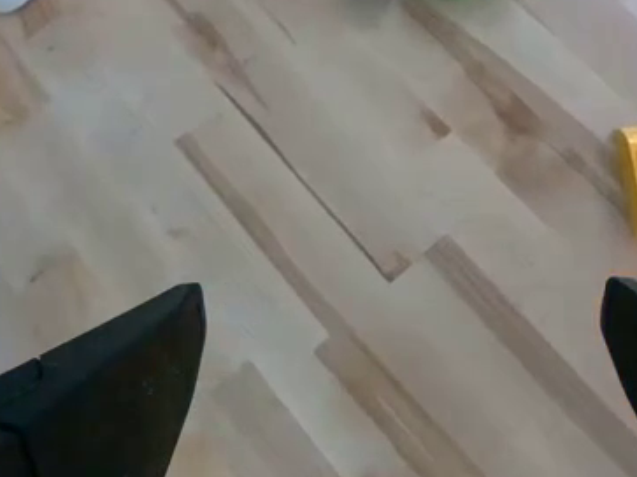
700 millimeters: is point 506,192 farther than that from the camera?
no
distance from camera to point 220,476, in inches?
12.5 inches
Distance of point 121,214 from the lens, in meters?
0.358 meters
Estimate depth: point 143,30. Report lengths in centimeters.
38.2 centimeters
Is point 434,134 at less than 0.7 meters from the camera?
yes
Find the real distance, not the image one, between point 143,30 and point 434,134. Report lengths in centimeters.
20.5 centimeters
